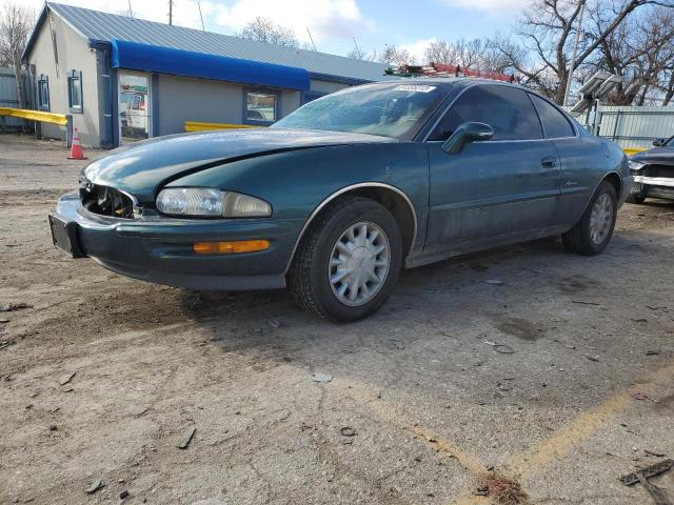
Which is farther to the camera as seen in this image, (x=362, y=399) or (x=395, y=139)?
(x=395, y=139)

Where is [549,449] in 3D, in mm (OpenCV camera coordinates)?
(869, 809, 2289)

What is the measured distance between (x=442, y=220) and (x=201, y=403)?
2068 millimetres

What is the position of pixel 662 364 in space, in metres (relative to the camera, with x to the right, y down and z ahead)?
(1.85, 0.64, 3.17)

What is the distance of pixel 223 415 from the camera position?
7.96ft

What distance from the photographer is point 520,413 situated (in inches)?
100

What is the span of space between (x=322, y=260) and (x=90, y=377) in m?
1.34

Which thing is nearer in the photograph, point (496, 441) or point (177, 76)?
point (496, 441)

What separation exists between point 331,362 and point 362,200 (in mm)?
997

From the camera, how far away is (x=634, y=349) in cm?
338

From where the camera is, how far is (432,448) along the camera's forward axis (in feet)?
7.39

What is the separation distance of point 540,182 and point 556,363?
1.98 meters

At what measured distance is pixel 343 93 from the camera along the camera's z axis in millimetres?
4746

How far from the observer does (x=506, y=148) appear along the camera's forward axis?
4.30m

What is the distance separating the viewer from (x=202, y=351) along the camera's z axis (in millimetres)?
3027

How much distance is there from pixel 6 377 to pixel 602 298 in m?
4.02

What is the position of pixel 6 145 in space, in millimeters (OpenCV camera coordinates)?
(-9856, -3191, 16688)

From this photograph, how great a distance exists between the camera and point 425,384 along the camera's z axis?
9.12 ft

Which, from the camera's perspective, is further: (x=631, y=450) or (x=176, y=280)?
(x=176, y=280)

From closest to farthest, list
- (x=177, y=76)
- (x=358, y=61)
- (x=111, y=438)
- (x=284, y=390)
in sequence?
1. (x=111, y=438)
2. (x=284, y=390)
3. (x=177, y=76)
4. (x=358, y=61)

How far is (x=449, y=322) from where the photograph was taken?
3645mm

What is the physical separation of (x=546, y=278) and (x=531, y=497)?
3.10m

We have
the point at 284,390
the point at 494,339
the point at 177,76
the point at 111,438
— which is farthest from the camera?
the point at 177,76
